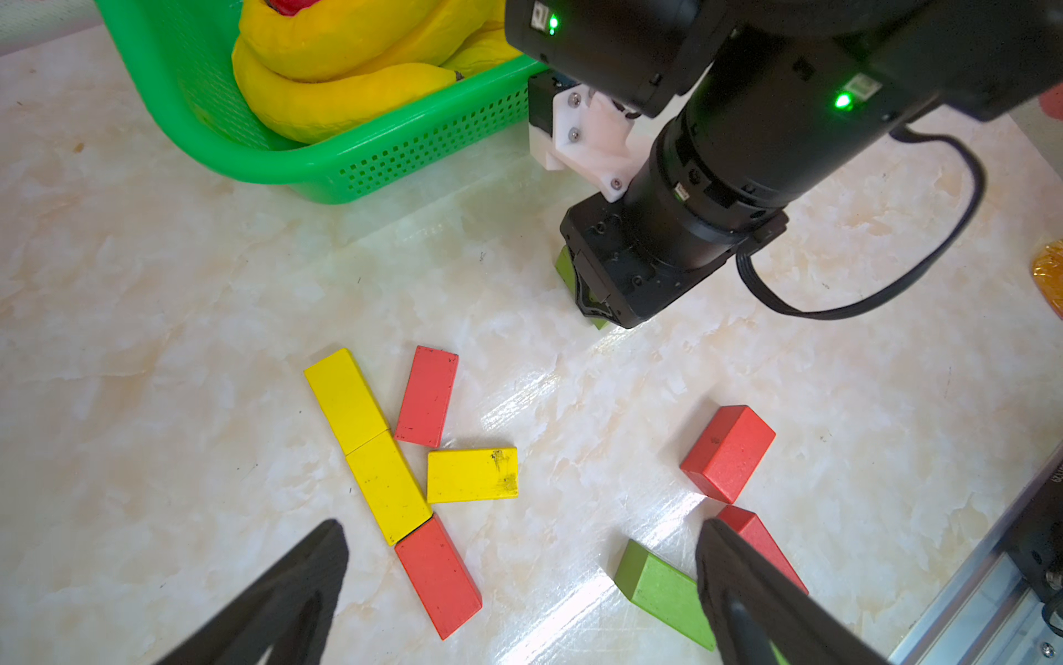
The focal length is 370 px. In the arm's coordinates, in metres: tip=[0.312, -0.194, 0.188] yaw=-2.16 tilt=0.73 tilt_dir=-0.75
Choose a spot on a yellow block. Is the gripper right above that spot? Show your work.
Yellow block: pixel (467, 474)
Spot straight below the gripper: (492, 469)
Error right in the image ~ -0.018 m
Error up in the image ~ -0.002 m
Image right, in the arm's axes = (cos(yaw), sin(yaw)) = (cos(-2.16), sin(-2.16)) = (-0.556, -0.831)
Image up, in the arm's axes = (-sin(yaw), cos(yaw)) = (0.831, -0.556)
Move = error right * image right + error up * image up = -0.018 * (-0.556, -0.831) + (-0.002) * (0.831, -0.556) = (0.008, 0.016) m
New position = tip + move = (0.312, -0.194) + (0.008, 0.016) = (0.320, -0.178) m
Length of the move = sqrt(0.008**2 + 0.016**2) = 0.018 m
Lined up (within 0.02 m)? 0.018 < 0.02, so yes
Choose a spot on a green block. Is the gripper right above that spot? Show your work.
Green block: pixel (651, 583)
Spot straight below the gripper: (492, 469)
Error right in the image ~ 0.100 m
Error up in the image ~ -0.065 m
Image right, in the arm's axes = (cos(yaw), sin(yaw)) = (cos(-2.16), sin(-2.16)) = (-0.556, -0.831)
Image up, in the arm's axes = (-sin(yaw), cos(yaw)) = (0.831, -0.556)
Move = error right * image right + error up * image up = 0.100 * (-0.556, -0.831) + (-0.065) * (0.831, -0.556) = (-0.110, -0.047) m
New position = tip + move = (0.312, -0.194) + (-0.110, -0.047) = (0.202, -0.241) m
Length of the move = sqrt((-0.110)**2 + (-0.047)**2) = 0.120 m
Lined up (within 0.02 m)? 0.120 >= 0.02, so no
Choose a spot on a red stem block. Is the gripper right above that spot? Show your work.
Red stem block: pixel (422, 417)
Spot straight below the gripper: (492, 469)
Error right in the image ~ -0.048 m
Error up in the image ~ 0.033 m
Image right, in the arm's axes = (cos(yaw), sin(yaw)) = (cos(-2.16), sin(-2.16)) = (-0.556, -0.831)
Image up, in the arm's axes = (-sin(yaw), cos(yaw)) = (0.831, -0.556)
Move = error right * image right + error up * image up = -0.048 * (-0.556, -0.831) + 0.033 * (0.831, -0.556) = (0.054, 0.022) m
New position = tip + move = (0.312, -0.194) + (0.054, 0.022) = (0.366, -0.172) m
Length of the move = sqrt(0.054**2 + 0.022**2) = 0.058 m
Lined up (within 0.02 m)? 0.058 >= 0.02, so no
